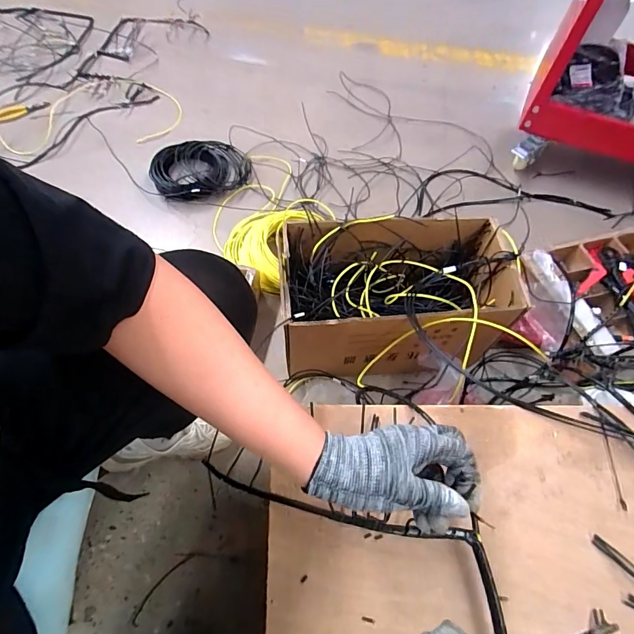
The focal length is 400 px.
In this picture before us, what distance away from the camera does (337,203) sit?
105.7 centimetres

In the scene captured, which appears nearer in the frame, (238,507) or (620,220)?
(238,507)

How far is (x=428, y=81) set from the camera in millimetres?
1434

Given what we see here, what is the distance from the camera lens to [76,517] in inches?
19.01

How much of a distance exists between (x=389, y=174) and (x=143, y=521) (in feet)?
3.352

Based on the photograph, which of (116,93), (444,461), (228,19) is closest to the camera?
(444,461)

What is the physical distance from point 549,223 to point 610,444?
78.1cm

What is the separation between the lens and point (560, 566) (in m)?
0.436

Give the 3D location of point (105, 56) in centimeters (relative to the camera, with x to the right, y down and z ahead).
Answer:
(-72.0, -88.0, 131.5)

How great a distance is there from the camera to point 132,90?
1.242 metres

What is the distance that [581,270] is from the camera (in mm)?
888

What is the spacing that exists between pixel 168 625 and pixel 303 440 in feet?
1.809

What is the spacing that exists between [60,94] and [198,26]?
542 mm

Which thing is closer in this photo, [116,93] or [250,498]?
[250,498]

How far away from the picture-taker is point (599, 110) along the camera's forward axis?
992 millimetres

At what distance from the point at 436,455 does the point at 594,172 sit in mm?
1270

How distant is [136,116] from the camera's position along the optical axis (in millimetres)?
1187

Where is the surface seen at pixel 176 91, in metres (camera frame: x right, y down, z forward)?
(-0.454, -0.723, 1.261)

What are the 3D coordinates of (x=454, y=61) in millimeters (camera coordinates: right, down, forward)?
(475, -890, 1435)

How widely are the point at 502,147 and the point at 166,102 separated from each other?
1.061 m

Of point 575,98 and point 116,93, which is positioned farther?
point 116,93

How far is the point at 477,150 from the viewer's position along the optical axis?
1.124m

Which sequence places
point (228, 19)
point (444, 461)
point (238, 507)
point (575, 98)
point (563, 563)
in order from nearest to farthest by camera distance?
1. point (444, 461)
2. point (563, 563)
3. point (238, 507)
4. point (575, 98)
5. point (228, 19)
